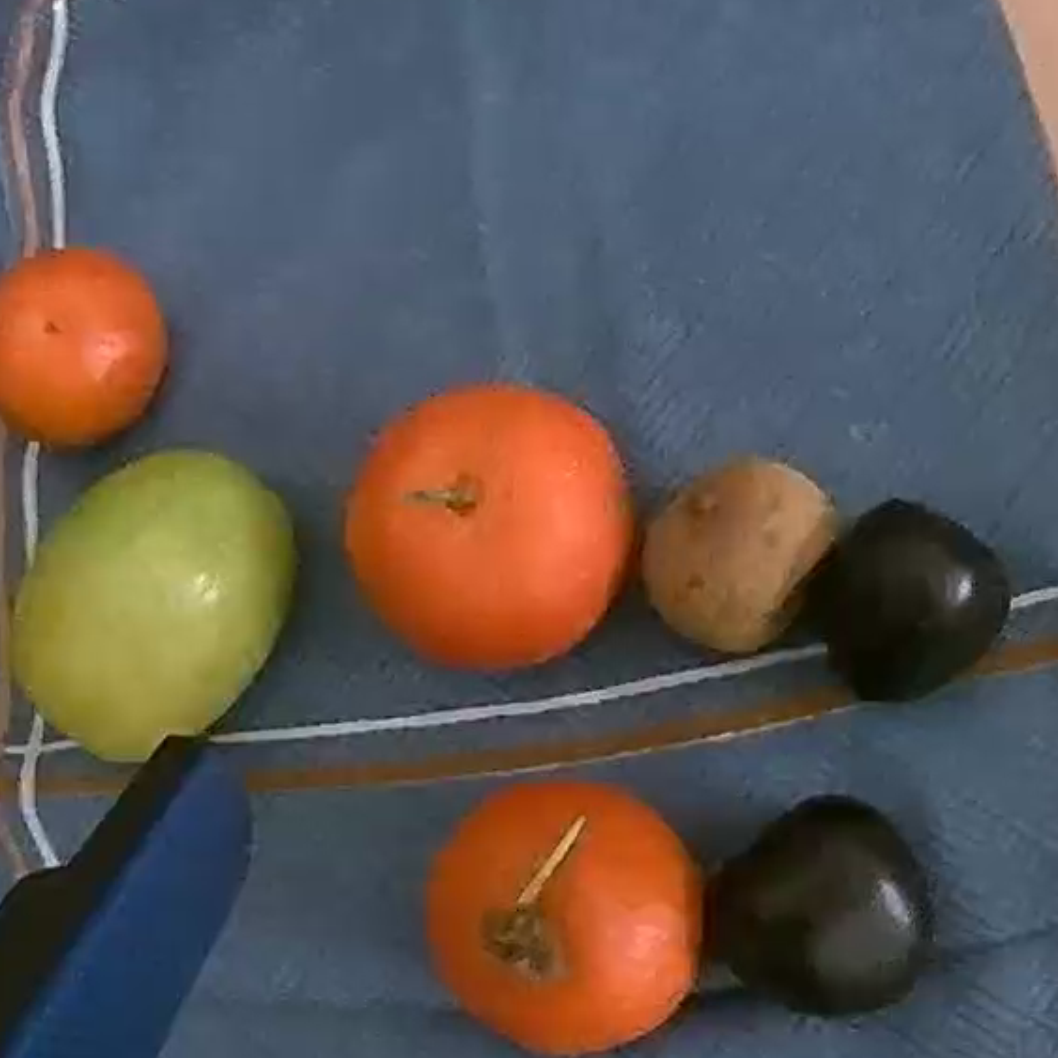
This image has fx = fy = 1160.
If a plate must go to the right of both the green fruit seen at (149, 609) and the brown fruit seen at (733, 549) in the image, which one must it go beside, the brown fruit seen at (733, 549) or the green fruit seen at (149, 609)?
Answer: the brown fruit
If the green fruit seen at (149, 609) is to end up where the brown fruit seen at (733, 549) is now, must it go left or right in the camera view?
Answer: right
